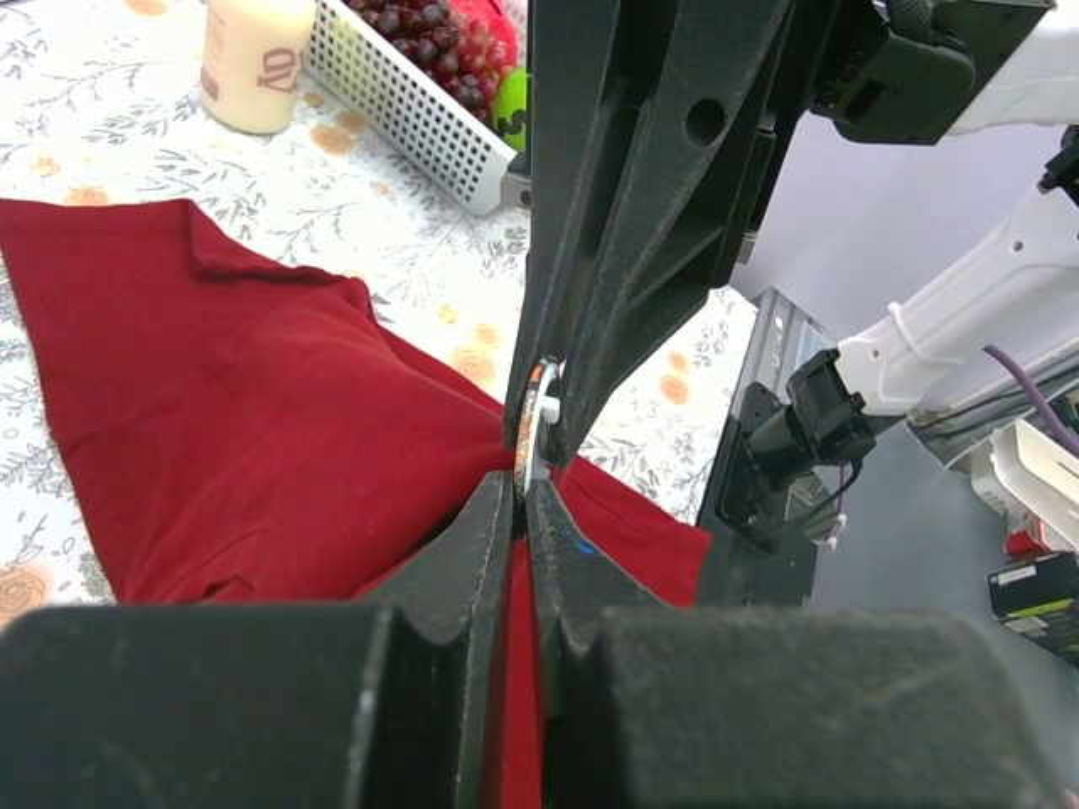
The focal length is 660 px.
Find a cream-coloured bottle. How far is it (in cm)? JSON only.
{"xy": [257, 37], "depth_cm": 49.9}
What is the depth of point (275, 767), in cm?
2.9
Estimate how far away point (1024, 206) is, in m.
0.420
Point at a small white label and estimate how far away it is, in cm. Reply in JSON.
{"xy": [1020, 573], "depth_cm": 70.9}
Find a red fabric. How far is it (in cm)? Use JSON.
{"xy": [263, 447], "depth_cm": 42.2}
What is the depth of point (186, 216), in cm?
48.5
